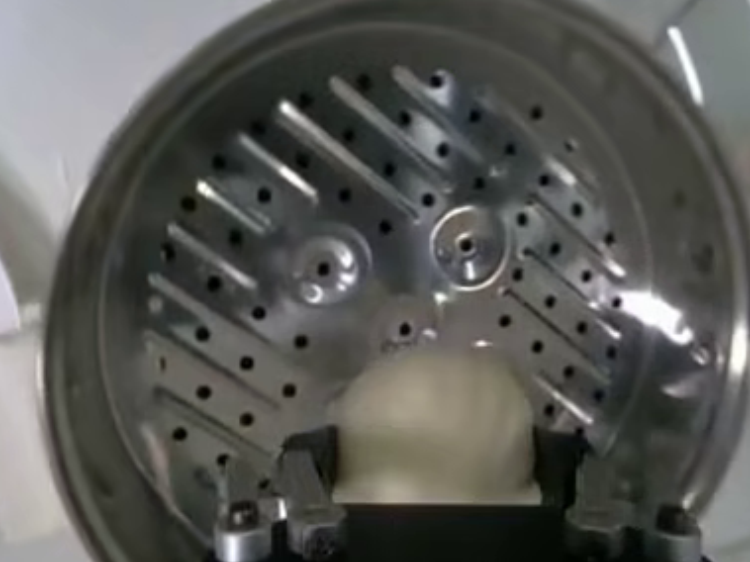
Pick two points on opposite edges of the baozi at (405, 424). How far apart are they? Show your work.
Actual size ~ 6.9 cm
Edge pixels: (337, 424), (533, 424)
Size in the image = 533 - 337 = 196 px
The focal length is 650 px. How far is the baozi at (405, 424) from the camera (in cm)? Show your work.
Distance = focal length * actual size / size in the image = 650 * 6.9 / 196 = 22.9 cm
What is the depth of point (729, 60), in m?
0.500
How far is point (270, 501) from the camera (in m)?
0.159
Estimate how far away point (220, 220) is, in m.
0.286
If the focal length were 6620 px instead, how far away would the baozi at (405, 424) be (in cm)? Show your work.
Distance = focal length * actual size / size in the image = 6620 * 6.9 / 196 = 233.1 cm
